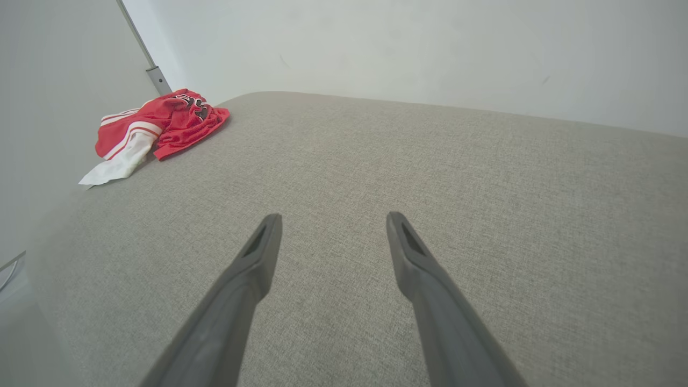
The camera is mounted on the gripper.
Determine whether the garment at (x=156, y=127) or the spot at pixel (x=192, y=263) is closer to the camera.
spot at pixel (x=192, y=263)
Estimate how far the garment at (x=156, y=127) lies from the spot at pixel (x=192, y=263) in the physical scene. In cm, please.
27.3
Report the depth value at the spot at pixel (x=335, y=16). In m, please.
0.547
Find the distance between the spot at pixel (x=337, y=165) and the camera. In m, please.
0.278
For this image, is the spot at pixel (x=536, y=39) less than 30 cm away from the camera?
nope
